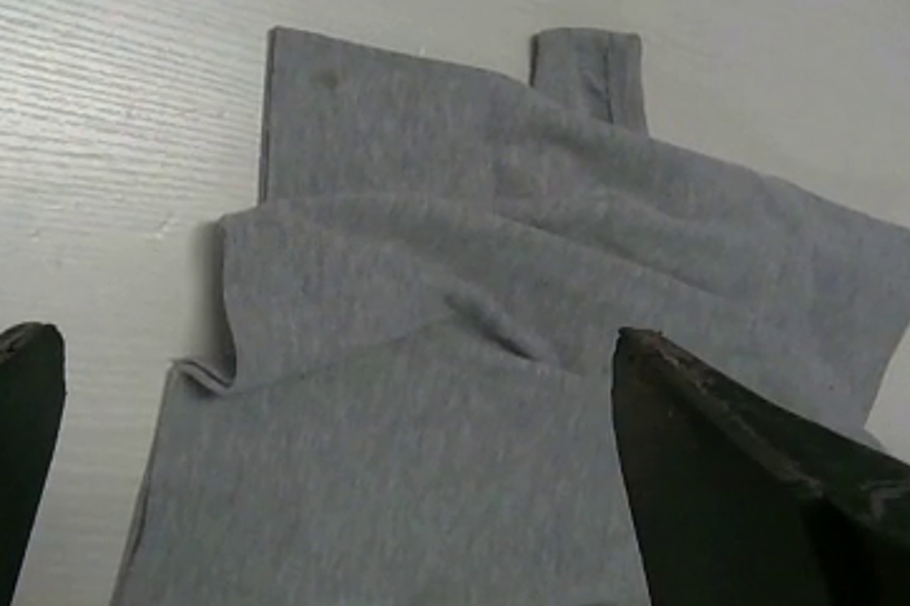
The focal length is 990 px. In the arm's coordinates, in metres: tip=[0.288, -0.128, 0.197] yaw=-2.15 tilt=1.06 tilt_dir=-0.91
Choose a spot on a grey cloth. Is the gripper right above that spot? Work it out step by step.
Grey cloth: at (383, 504)
Going straight down, the gripper lands at: (59, 332)
Error right in the picture ≈ 0.117 m
Error up in the picture ≈ -0.062 m
Picture right, in the arm's axes = (cos(yaw), sin(yaw)) = (cos(-2.15), sin(-2.15)) = (-0.547, -0.837)
Picture up, in the arm's axes = (-sin(yaw), cos(yaw)) = (0.837, -0.547)
Move = error right * picture right + error up * picture up = 0.117 * (-0.547, -0.837) + (-0.062) * (0.837, -0.547) = (-0.116, -0.064) m
New position = tip + move = (0.288, -0.128) + (-0.116, -0.064) = (0.172, -0.192) m
Length of the move = sqrt((-0.116)^2 + (-0.064)^2) = 0.132 m
Lined up (within 0.02 m)? 0.132 >= 0.02, so no
